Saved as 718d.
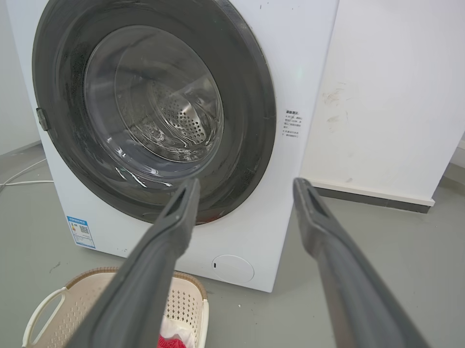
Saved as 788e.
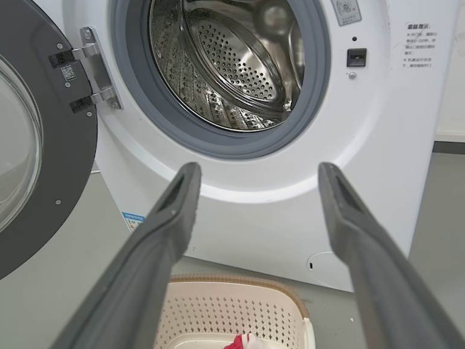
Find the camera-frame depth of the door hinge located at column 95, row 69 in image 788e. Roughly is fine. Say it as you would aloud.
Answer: fifty-one centimetres
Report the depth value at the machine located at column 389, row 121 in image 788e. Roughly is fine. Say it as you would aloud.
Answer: thirty-six centimetres
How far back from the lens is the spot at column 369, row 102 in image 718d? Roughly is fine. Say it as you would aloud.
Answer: eighty-nine centimetres
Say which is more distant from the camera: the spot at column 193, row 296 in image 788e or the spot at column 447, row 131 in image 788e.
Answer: the spot at column 447, row 131 in image 788e
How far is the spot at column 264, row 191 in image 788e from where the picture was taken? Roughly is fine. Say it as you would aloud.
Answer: fifty-three centimetres
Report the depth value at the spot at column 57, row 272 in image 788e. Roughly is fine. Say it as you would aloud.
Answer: eighty-three centimetres
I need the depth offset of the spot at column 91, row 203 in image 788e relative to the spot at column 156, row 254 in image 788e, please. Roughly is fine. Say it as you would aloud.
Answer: ninety-eight centimetres
